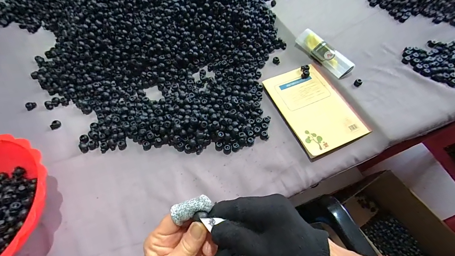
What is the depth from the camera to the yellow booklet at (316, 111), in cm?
46.4
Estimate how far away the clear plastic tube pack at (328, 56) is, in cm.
51.4
